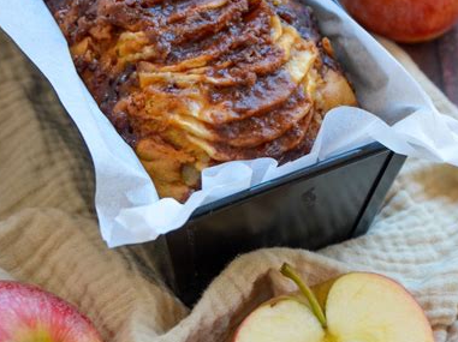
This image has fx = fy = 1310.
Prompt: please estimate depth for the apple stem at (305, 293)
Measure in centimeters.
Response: 48.6 cm.

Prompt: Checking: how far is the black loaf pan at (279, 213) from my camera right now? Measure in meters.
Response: 0.497 m.

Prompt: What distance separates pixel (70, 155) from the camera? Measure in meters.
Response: 0.553 m.

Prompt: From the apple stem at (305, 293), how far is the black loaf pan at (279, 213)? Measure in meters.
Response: 0.033 m.

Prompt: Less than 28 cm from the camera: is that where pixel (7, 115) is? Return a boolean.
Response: False

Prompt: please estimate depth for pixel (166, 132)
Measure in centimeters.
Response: 48.2 cm.

